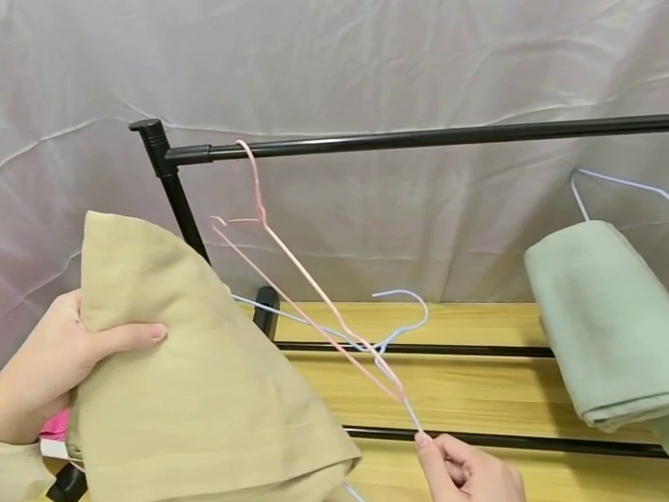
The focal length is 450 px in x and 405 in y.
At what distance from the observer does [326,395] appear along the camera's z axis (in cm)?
76.4

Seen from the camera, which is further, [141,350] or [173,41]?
[173,41]

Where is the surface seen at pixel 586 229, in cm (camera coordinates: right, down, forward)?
(30.2, -2.9, 61.5)

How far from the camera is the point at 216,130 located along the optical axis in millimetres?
614

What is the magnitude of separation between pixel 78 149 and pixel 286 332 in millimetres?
486

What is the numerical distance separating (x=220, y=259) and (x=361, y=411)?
1.149 feet

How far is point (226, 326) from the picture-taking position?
381mm

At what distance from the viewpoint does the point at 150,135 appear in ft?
1.341

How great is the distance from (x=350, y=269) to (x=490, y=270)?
0.743ft

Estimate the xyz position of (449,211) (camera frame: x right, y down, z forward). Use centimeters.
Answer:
(16.7, -6.4, 71.3)

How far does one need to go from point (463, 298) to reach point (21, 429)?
2.360ft

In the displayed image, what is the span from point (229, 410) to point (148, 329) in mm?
93

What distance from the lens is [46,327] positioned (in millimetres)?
307

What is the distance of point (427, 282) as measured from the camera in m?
0.819

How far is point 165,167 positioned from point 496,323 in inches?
24.04

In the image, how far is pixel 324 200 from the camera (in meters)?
0.692

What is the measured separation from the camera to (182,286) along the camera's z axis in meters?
0.358

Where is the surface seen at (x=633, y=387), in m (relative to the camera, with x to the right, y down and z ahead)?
(0.274, 0.141, 0.479)

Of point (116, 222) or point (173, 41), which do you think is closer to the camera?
point (116, 222)

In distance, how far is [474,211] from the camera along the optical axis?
2.345ft
